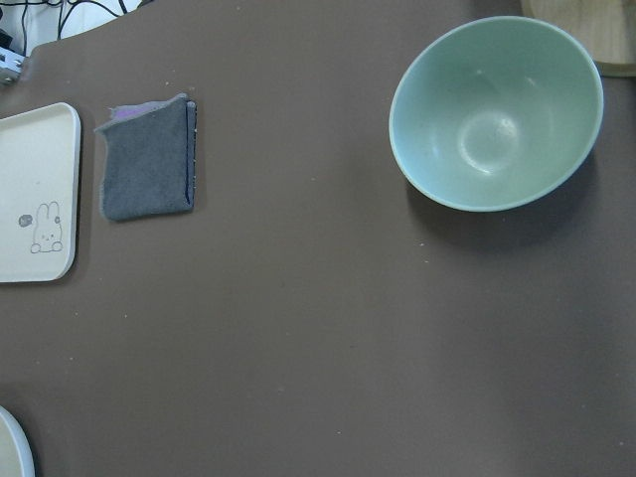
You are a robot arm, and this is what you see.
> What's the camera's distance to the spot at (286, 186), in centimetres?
Roughly 43.4 centimetres
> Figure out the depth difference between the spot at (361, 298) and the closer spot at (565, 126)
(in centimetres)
Roughly 7.4 centimetres
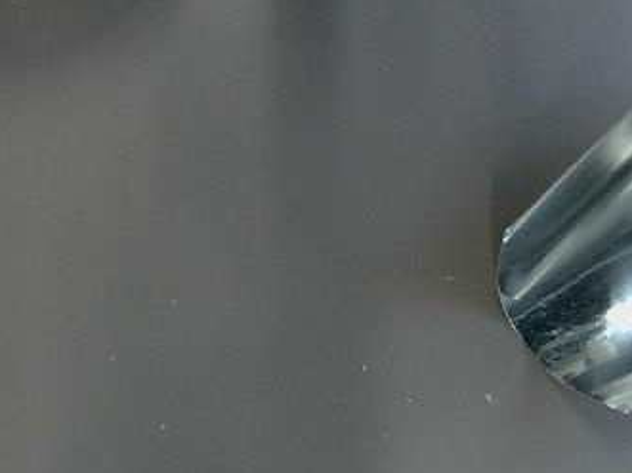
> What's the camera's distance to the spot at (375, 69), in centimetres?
Roughly 32.0 centimetres
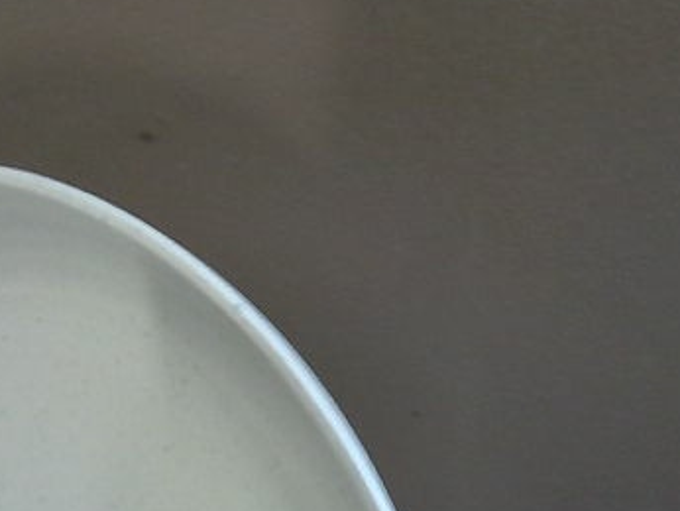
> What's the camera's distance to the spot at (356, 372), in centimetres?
Roughly 19.8 centimetres
